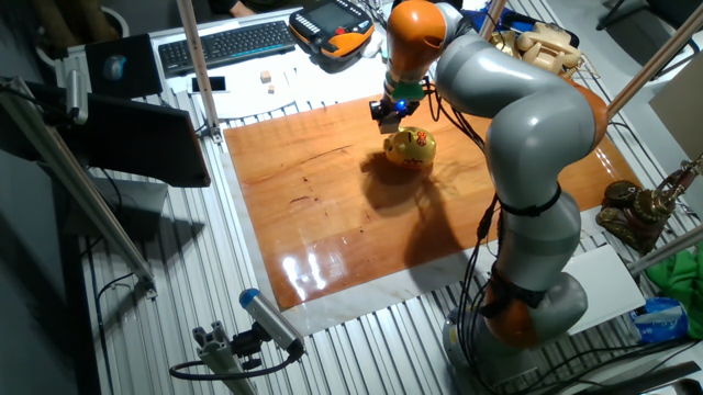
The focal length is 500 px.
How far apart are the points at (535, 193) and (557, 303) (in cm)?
27.9
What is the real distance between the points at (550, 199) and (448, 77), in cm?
29.4
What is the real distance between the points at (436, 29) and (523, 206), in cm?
42.3
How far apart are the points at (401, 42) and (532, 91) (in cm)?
31.2
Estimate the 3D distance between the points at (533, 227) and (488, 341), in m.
0.27
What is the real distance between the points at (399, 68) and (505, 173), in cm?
43.9
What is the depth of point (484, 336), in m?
1.00
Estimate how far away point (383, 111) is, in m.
1.36
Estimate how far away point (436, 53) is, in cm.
107.2
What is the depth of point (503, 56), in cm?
90.5
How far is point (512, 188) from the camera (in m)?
0.83
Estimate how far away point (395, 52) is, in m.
1.09
